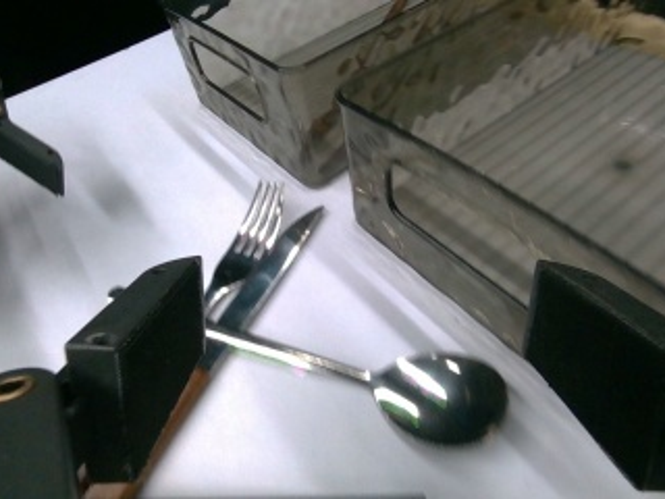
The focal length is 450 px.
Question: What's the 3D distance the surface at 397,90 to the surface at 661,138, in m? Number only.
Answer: 0.159

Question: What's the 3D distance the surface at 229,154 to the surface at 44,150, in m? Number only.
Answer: 0.109

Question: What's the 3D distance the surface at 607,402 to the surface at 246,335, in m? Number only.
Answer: 0.153

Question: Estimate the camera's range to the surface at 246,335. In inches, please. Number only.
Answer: 7.9

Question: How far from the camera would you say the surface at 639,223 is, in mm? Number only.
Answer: 220

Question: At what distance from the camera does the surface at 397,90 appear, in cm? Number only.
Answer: 21.6

